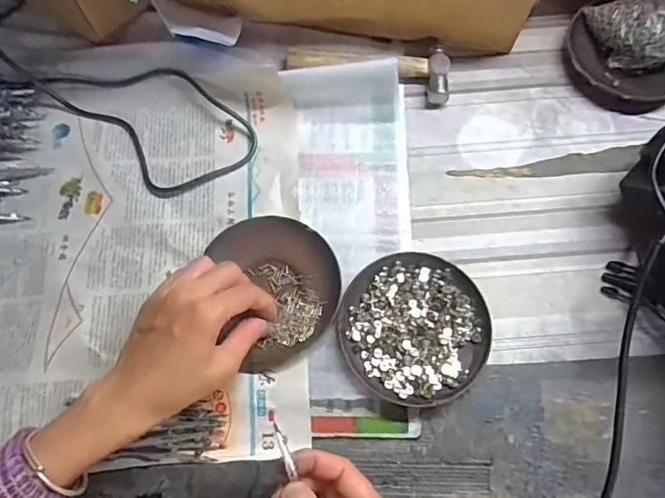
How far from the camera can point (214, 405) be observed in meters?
0.37

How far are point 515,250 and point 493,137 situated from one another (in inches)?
4.34

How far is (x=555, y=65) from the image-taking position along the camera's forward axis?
46.6 cm

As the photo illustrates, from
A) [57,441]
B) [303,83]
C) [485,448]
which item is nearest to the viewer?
[57,441]

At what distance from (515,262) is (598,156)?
12.8 cm

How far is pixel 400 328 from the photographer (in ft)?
1.23

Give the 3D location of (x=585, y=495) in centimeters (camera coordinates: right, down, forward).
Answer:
(18.1, 17.7, 34.6)

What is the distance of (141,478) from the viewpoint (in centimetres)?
33.7

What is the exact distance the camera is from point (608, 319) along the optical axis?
38.8 cm

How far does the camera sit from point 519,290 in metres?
0.40

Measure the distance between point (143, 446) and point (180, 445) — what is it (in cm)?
2.7

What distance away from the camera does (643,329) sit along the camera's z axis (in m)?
0.39

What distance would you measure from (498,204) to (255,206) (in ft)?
0.70

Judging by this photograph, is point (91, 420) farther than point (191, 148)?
No

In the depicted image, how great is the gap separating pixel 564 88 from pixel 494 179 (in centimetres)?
12.0

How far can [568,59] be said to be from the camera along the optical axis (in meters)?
0.46

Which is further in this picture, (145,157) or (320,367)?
(145,157)

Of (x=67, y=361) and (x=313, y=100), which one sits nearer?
(x=67, y=361)

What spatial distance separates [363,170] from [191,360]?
22.4 cm

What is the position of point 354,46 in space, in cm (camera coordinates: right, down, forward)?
(2.2, -20.3, 47.8)

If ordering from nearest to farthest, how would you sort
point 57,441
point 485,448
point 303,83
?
point 57,441, point 485,448, point 303,83

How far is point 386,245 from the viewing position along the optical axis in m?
0.40

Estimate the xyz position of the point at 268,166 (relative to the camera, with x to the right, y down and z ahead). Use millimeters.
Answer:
(-59, -75, 436)
